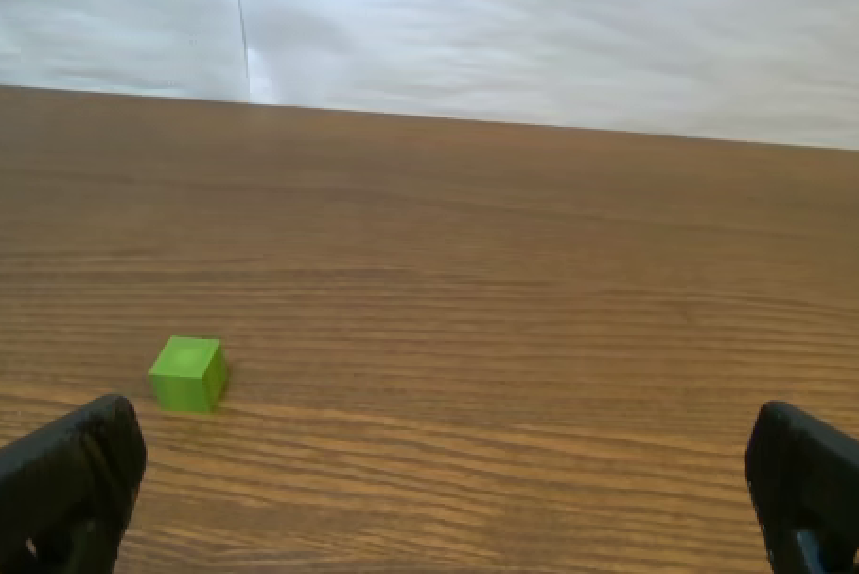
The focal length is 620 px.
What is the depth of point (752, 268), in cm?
44.1
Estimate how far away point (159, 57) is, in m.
0.622
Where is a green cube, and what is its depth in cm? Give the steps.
Position in the image: (190, 366)
Edges: (150, 371), (225, 376)
Apparent size = sqrt((225 - 150)^2 + (376 - 371)^2) = 75 px
Actual size ≈ 3.6 cm
Depth = focal length * actual size / apparent size = 620 * 3.6 / 75 = 29.8 cm
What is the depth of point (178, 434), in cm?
29.6
